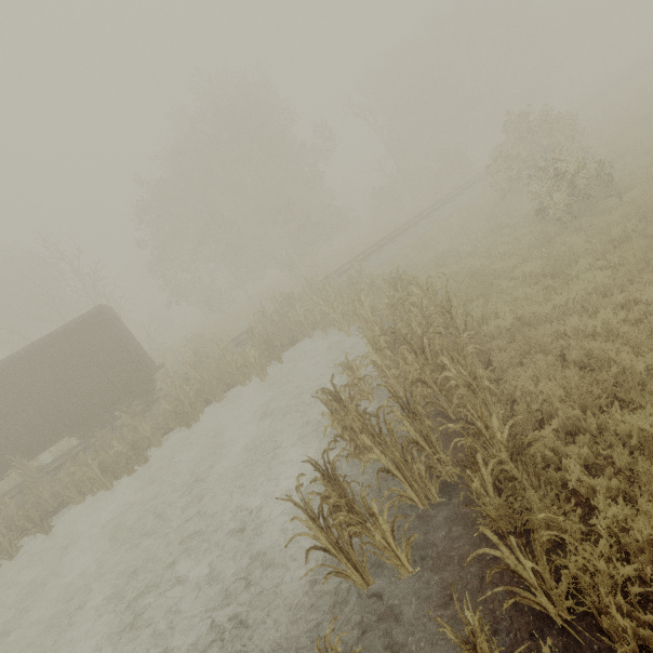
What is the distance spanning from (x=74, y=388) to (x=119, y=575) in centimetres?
878

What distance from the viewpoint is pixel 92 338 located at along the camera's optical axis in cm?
1410

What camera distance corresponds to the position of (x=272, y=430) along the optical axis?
996cm

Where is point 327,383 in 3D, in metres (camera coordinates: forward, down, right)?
(10.70, 1.74, 0.01)

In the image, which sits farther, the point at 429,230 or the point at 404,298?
the point at 429,230

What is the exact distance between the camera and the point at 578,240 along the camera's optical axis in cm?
881

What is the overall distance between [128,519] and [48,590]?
224 centimetres

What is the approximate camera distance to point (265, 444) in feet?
31.2

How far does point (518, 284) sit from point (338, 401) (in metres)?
5.35

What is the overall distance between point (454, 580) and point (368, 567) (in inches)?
49.3

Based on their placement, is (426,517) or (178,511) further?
(178,511)

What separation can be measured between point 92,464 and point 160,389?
5.92 metres

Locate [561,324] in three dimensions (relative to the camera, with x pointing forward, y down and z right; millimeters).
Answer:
(6720, -40, 4510)

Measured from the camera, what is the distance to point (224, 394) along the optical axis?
14529mm

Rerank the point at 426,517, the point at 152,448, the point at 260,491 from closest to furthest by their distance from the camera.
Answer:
the point at 426,517 → the point at 260,491 → the point at 152,448

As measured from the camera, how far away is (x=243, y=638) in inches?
200

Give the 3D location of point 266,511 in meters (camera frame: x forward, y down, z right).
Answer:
(7.14, 3.79, -1.24)

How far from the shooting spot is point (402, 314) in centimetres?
979

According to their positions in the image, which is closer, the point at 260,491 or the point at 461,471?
the point at 461,471

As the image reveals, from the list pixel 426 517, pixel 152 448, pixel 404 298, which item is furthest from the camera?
pixel 152 448

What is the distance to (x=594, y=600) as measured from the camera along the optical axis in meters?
3.33

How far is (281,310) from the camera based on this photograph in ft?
53.0
